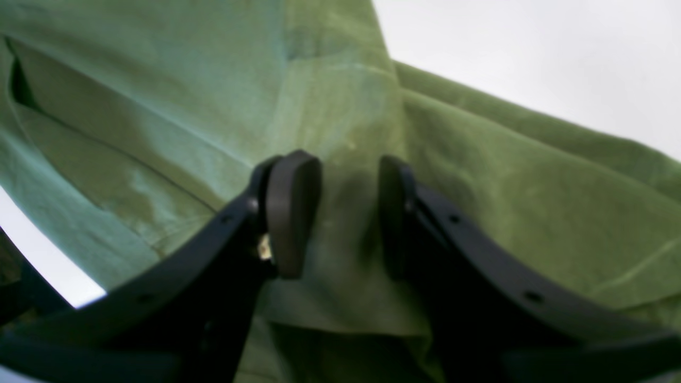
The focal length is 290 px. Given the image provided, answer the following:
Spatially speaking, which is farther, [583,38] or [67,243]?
[67,243]

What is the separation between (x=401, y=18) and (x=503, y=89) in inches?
2.42

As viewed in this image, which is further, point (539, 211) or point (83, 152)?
point (83, 152)

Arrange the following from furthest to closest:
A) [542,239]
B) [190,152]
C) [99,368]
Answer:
[190,152], [542,239], [99,368]

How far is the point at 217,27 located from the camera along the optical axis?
0.506 ft

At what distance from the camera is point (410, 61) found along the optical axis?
138 millimetres

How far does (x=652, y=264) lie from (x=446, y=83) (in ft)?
0.340

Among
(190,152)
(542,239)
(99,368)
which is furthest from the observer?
(190,152)

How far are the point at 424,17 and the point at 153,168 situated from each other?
6.47 inches

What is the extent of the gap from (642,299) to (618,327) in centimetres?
8.7

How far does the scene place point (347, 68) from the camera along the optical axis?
130 mm

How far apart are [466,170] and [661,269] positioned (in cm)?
7.6

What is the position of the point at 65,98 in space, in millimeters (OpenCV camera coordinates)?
(-177, -60, 185)

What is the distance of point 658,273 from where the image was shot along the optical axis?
4.06 inches

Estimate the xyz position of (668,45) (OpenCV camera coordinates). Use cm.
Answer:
(13.3, -6.0, 11.5)

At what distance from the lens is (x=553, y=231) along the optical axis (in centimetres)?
11.3

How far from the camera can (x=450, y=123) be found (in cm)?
12.2

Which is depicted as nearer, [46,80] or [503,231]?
[503,231]

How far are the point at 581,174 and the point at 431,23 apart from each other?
95 mm

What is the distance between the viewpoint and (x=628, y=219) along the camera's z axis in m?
0.107

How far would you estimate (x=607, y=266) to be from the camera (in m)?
0.108

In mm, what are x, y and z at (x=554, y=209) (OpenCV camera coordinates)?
(83, 7, 113)

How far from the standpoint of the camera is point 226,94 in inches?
5.98
